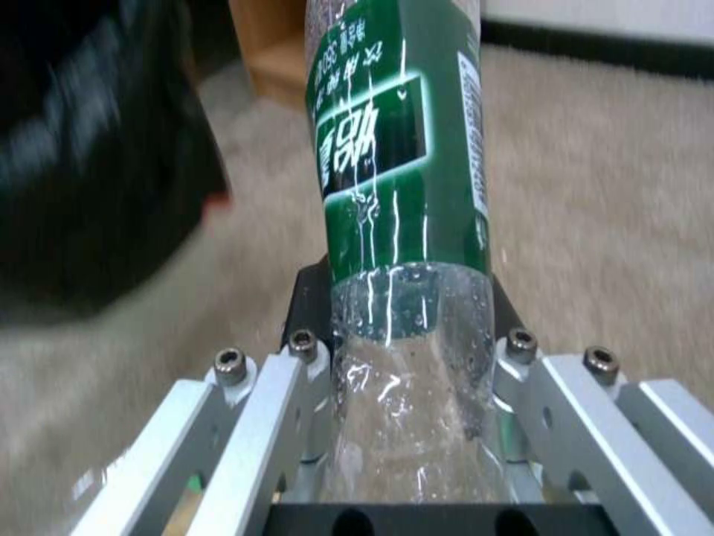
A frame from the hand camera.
Question: Please identify which of point <111, 365> and point <309, 169> is nearest the camera. Return JSON.
Answer: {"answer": "point <111, 365>"}

Question: For this photo, is point <108, 437> or point <516, 125> closer to the camera? Return JSON.
Answer: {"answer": "point <108, 437>"}

Question: Please tell me the depth of point <661, 109> as seen from the camera. Measure in cm. Return JSON.
Answer: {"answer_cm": 62}

Question: How far does point <309, 169> sit from point <661, 109>, in cm? Return JSON.
Answer: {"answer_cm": 62}

Question: How far away from the viewer does point <539, 122> sit, in cm? Return JSON.
Answer: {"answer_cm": 65}

Question: the depth at point <615, 70>, in cm? Return JSON.
Answer: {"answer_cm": 71}

